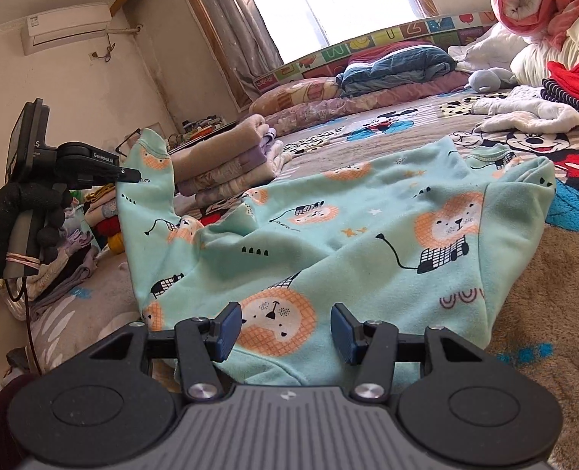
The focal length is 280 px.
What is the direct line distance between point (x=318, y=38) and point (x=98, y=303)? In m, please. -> 1.89
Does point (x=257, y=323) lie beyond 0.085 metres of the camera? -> yes
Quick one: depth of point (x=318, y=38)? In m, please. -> 1.54
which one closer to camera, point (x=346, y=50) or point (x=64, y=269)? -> point (x=64, y=269)
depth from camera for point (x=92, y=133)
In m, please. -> 1.61
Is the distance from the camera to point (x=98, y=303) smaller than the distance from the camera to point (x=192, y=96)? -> yes
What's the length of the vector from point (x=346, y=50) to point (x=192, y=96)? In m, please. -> 1.32
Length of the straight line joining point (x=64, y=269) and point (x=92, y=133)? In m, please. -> 1.61
